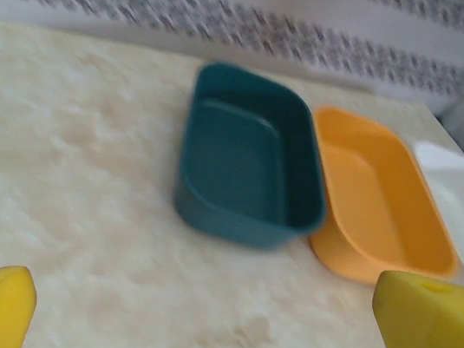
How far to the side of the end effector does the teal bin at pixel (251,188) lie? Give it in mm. Right: 58 mm.
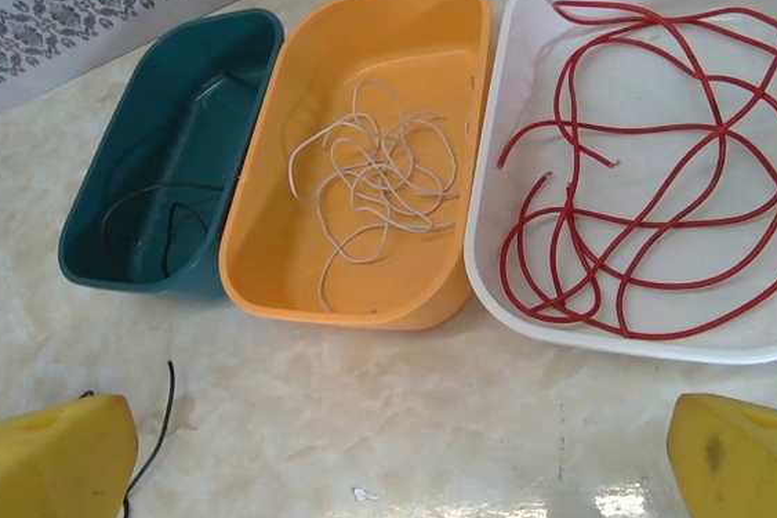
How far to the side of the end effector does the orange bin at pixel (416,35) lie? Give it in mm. Right: 14 mm.
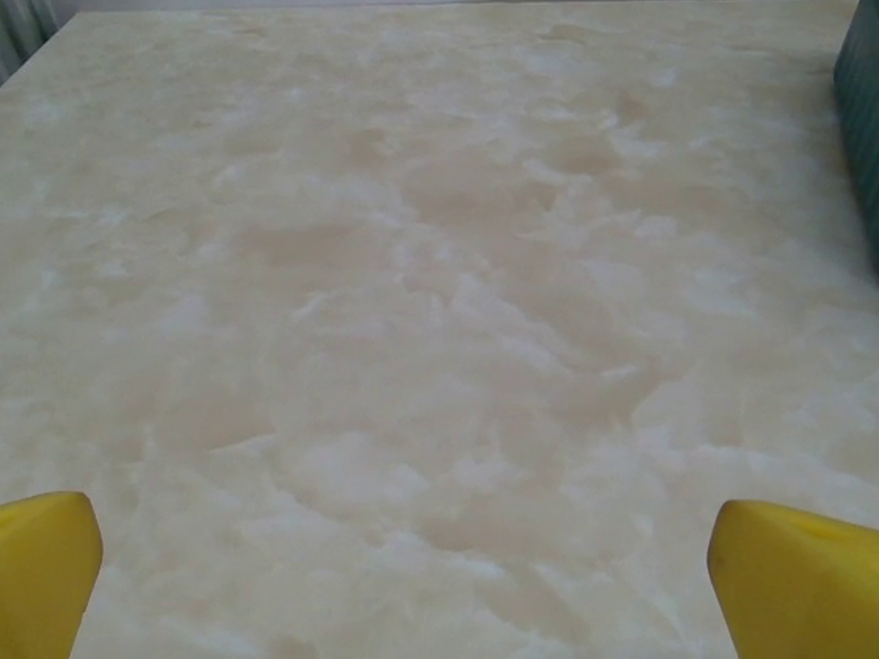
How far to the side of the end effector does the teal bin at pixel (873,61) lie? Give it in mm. Right: 206 mm.
